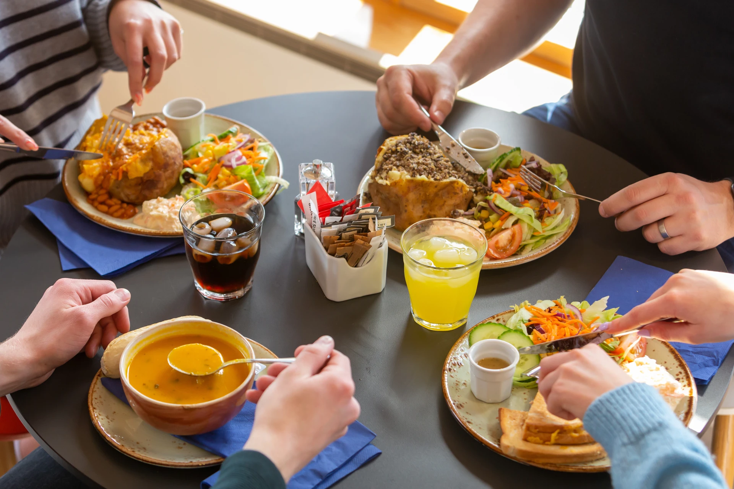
Compute the real length of the blue paper napkin at pixel (96, 240). Tell me briefly.
I'd say 205 mm.

Any idea how wide the soup bowl at pixel (185, 412) is? Tell me briefly.
Around 120 mm across.

Checking: how far is the plate of food at pixel (525, 404) from the table knife at pixel (579, 342)? Tell me briefly.
About 88 mm, straight-line.

What is the maximum extent of the plate of food at pixel (525, 404)? Tell me briefly.
It comes to about 248 mm.

